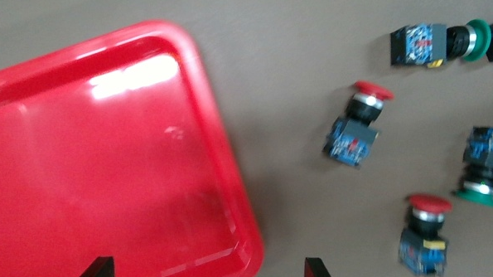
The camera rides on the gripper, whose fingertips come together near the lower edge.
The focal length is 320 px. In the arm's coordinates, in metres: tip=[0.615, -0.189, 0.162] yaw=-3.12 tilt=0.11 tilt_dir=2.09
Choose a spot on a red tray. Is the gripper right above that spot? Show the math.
Red tray: at (98, 153)
Going straight down, the gripper lands at: (211, 175)
Offset right in the picture ≈ -0.111 m
Offset up in the picture ≈ 0.026 m
Picture right, in the arm's axes = (cos(yaw), sin(yaw)) = (cos(-3.12), sin(-3.12)) = (-1.000, -0.022)
Picture up, in the arm's axes = (-sin(yaw), cos(yaw)) = (0.022, -1.000)
Move = offset right · picture right + offset up · picture up = -0.111 · (-1.000, -0.022) + 0.026 · (0.022, -1.000) = (0.112, -0.024) m
Target = tip + move = (0.615, -0.189) + (0.112, -0.024) = (0.727, -0.213) m
Distance to move = √(0.112² + (-0.024)²) = 0.115 m
Lined up (within 0.02 m)? 0.115 ≥ 0.02, so no
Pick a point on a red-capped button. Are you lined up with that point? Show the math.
Red-capped button: at (366, 87)
Going straight down, the gripper lands at: (211, 175)
Offset right in the picture ≈ 0.145 m
Offset up in the picture ≈ 0.085 m
Picture right, in the arm's axes = (cos(yaw), sin(yaw)) = (cos(-3.12), sin(-3.12)) = (-1.000, -0.022)
Picture up, in the arm's axes = (-sin(yaw), cos(yaw)) = (0.022, -1.000)
Move = offset right · picture right + offset up · picture up = 0.145 · (-1.000, -0.022) + 0.085 · (0.022, -1.000) = (-0.143, -0.088) m
Target = tip + move = (0.615, -0.189) + (-0.143, -0.088) = (0.472, -0.277) m
Distance to move = √((-0.143)² + (-0.088)²) = 0.168 m
Lined up (within 0.02 m)? 0.168 ≥ 0.02, so no
